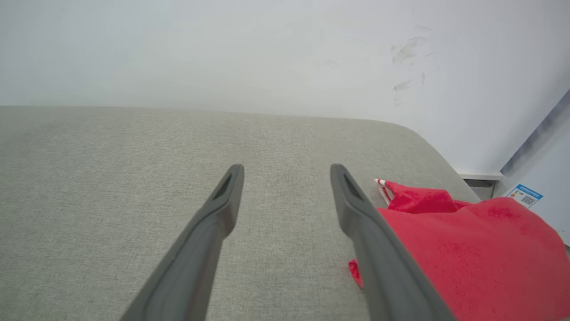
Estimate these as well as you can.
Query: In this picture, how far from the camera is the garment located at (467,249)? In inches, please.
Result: 7.5 in
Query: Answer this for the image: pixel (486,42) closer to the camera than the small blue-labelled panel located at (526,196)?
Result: Yes
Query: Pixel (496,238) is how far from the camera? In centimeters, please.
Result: 20.1 cm
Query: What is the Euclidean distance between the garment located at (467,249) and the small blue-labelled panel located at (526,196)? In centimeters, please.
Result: 85.3 cm
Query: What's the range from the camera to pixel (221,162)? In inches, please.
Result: 11.9 in
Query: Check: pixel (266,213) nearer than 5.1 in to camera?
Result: No
